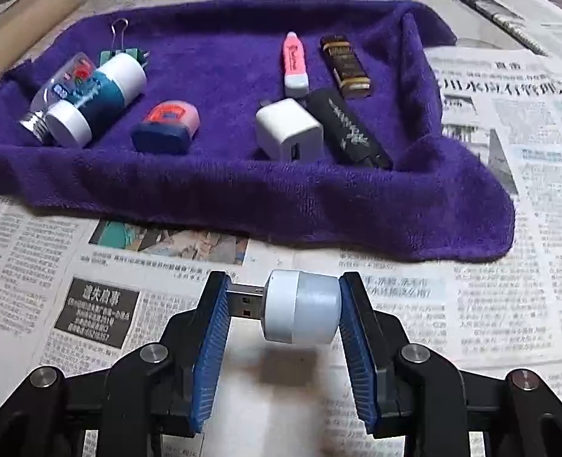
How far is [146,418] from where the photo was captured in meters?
0.060

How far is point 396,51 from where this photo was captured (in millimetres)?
244

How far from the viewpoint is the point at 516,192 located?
0.593 ft

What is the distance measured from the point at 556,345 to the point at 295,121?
0.168 m

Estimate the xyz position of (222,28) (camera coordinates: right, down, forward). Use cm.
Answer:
(-5.3, -17.7, 29.6)

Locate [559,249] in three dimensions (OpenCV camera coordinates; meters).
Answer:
(0.146, 0.015, 0.157)

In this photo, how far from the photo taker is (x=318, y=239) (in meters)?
0.167

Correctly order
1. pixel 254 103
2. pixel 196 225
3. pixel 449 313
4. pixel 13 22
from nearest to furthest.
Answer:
pixel 449 313
pixel 196 225
pixel 254 103
pixel 13 22

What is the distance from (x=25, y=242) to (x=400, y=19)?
302 millimetres

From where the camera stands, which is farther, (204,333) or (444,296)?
(444,296)

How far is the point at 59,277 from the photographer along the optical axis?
0.557 ft

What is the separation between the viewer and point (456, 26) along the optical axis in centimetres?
30.7

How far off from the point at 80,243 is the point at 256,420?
0.129m

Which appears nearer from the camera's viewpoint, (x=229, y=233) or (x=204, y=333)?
(x=204, y=333)

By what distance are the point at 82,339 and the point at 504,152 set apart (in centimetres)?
25.6

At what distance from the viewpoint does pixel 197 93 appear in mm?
247

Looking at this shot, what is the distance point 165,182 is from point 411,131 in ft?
0.433

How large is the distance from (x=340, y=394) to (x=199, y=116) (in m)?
0.185

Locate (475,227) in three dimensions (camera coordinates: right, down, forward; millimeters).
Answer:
(93, 1, 161)

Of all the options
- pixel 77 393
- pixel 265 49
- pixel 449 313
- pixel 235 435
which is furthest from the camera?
pixel 265 49

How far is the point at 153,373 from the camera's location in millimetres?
72

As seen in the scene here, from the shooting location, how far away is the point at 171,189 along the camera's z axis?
0.543 feet

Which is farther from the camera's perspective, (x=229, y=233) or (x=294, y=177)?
(x=229, y=233)
